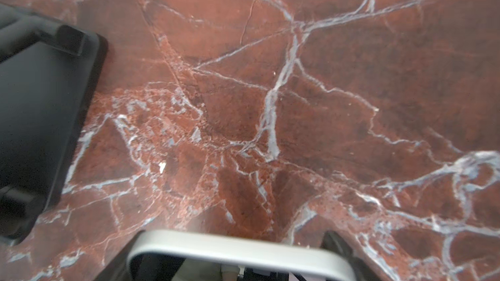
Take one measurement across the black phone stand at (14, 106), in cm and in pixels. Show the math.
Physical span: about 12.4 cm
Edges: (13, 243), (15, 7)
Apparent span = sqrt((15 - 13)^2 + (243 - 7)^2) = 236 px
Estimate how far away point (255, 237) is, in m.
0.14
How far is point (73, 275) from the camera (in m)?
0.15
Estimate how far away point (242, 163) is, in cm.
14.2
